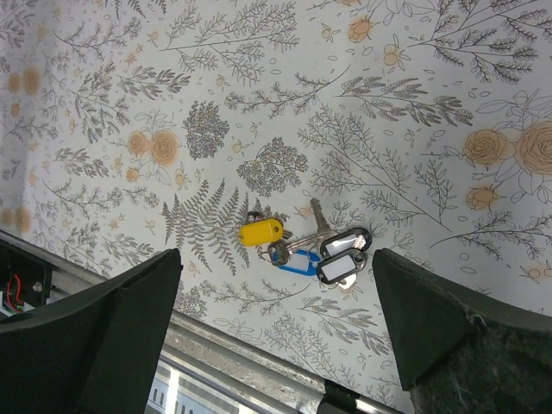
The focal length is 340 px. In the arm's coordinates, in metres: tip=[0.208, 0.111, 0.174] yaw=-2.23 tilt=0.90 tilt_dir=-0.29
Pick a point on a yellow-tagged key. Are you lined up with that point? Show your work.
Yellow-tagged key: at (263, 232)
Spot straight below the gripper: (357, 222)
Error right in the picture ≈ -0.090 m
Error up in the picture ≈ -0.013 m
Picture right, in the arm's axes = (cos(yaw), sin(yaw)) = (cos(-2.23), sin(-2.23)) = (-0.612, -0.790)
Picture up, in the arm's axes = (-sin(yaw), cos(yaw)) = (0.790, -0.612)
Move = error right × picture right + error up × picture up = -0.090 × (-0.612, -0.790) + (-0.013) × (0.790, -0.612) = (0.045, 0.079) m
Target = tip + move = (0.208, 0.111) + (0.045, 0.079) = (0.253, 0.190) m
Distance to move = √(0.045² + 0.079²) = 0.091 m
Lined up (within 0.02 m)? 0.091 ≥ 0.02, so no
